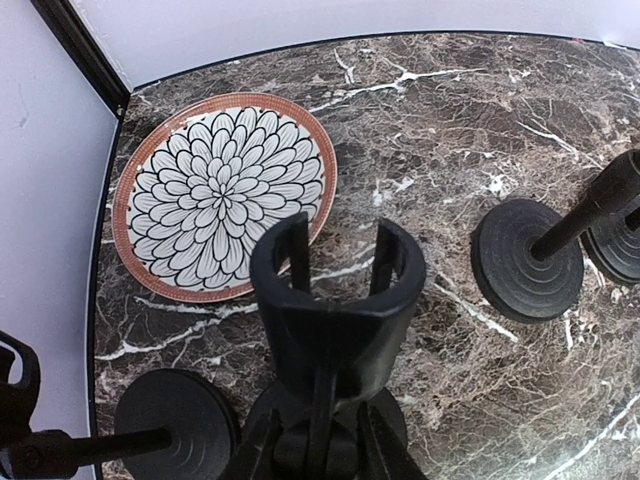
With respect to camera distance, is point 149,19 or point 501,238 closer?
point 501,238

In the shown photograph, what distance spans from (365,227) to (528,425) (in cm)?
21.4

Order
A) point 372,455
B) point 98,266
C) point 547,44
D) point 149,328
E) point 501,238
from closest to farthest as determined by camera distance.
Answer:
point 372,455 < point 501,238 < point 149,328 < point 98,266 < point 547,44

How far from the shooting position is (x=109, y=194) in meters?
0.334

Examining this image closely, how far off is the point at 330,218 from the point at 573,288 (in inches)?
8.60

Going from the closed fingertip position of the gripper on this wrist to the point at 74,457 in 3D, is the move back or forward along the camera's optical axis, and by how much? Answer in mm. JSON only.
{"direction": "forward", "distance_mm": 23}

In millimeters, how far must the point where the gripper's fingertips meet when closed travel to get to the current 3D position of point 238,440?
171

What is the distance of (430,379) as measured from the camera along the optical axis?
0.231 metres

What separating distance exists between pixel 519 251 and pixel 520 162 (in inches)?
4.29

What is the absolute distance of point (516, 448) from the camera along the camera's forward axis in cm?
19.8

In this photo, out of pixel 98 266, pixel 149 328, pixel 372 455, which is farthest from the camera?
pixel 98 266

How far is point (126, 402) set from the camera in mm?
231

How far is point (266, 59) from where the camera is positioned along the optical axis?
0.386 m

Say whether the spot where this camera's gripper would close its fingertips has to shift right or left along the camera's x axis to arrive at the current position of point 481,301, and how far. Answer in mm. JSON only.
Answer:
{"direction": "right", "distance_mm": 132}

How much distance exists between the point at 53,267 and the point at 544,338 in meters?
0.463

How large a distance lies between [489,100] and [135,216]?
0.387 m

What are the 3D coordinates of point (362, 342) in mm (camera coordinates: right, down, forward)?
(11, 21, 70)

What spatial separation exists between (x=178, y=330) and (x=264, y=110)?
0.710 ft

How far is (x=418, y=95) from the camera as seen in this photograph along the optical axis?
0.335 m

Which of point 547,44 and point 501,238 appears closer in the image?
point 501,238

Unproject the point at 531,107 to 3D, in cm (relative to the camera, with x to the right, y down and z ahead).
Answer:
(25.1, -15.3, 31.7)

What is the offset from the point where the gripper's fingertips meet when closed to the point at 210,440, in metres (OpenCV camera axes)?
(-0.076, 0.091, 0.122)

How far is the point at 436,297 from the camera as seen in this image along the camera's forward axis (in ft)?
0.833

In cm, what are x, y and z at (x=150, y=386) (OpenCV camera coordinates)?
(-12.8, 11.5, 23.6)

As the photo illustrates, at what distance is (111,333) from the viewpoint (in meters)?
0.272

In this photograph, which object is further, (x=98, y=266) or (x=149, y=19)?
(x=149, y=19)

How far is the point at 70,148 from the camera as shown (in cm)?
33.5
